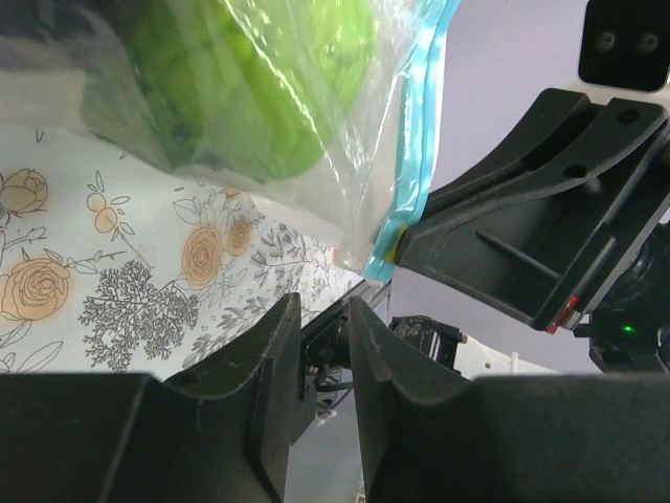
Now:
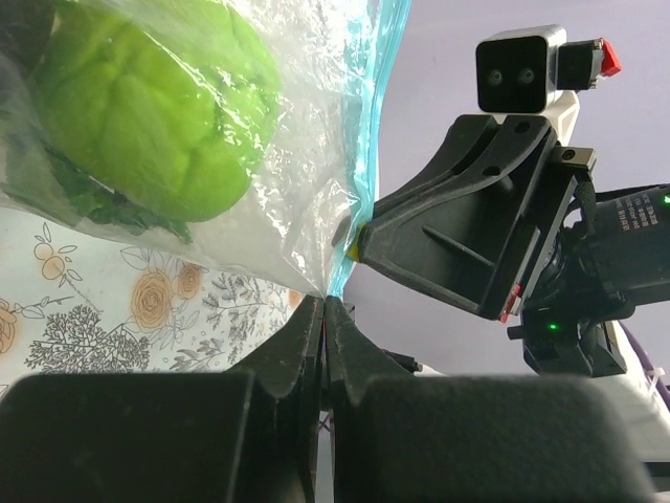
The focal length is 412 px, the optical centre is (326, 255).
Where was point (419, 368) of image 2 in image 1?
[463, 339]
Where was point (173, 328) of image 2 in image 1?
[221, 286]
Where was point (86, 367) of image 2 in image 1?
[137, 324]
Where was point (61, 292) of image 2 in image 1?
[113, 247]
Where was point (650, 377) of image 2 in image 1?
out of view
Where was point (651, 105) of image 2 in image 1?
out of view
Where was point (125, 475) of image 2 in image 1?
on the gripper
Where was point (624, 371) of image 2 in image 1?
out of view
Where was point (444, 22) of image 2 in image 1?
out of view
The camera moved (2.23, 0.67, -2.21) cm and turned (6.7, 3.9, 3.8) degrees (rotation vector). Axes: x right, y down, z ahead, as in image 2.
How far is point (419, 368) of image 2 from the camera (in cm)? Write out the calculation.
In image 1: (463, 339)
Lens distortion: small
Corrected for the turn = (463, 339) rotated by (-6.7, -3.9, -3.8) degrees = (443, 380)
Parallax in x = 443 - 419 = 24 px
Pixels from centre = 443 - 326 = 117 px
Depth = (focal length * move right - pixels from centre * move ahead) / parallax = (412 * 2.23 - 117 * (-2.21)) / 24 = (918.76 - (-258.57)) / 24 = 1177.33 / 24 = 49.1 cm
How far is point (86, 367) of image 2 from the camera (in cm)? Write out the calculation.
In image 1: (137, 324)
Lens distortion: small
Corrected for the turn = (137, 324) rotated by (-6.7, -3.9, -3.8) degrees = (103, 392)
Parallax in y = 392 - 367 = 25 px
Pixels from centre = 392 - 255 = 137 px
Depth = (focal length * move down - pixels from centre * move ahead) / parallax = (412 * 0.67 - 137 * (-2.21)) / 25 = (276.04 - (-302.77)) / 25 = 578.81 / 25 = 23.2 cm
